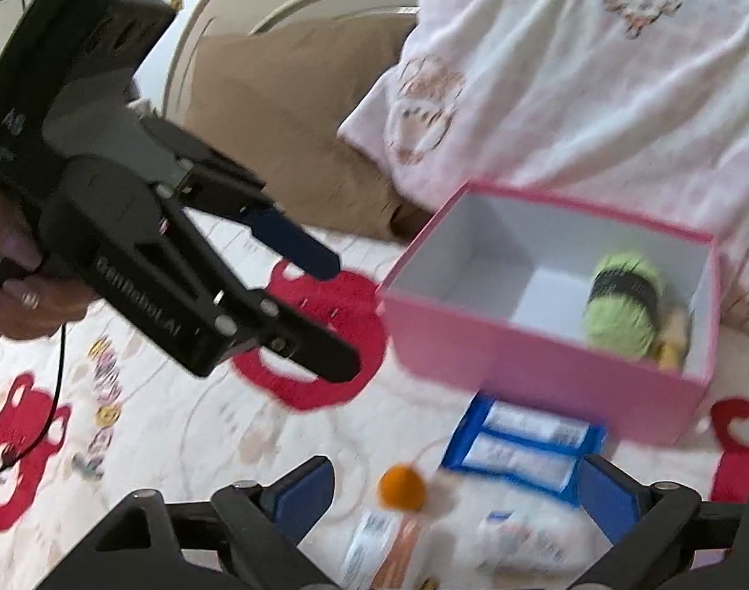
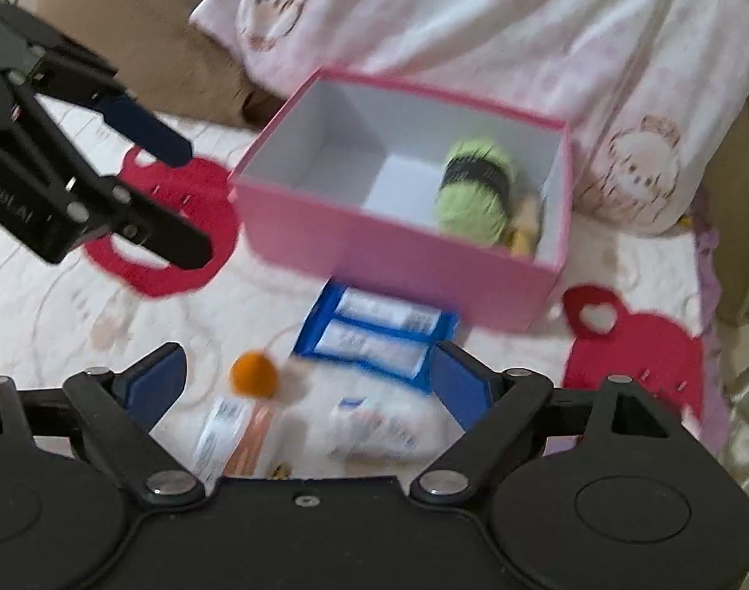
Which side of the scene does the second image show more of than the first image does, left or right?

right

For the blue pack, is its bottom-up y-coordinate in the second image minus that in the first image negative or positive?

positive

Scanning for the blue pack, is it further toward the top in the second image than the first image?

yes

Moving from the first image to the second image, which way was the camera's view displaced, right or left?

right

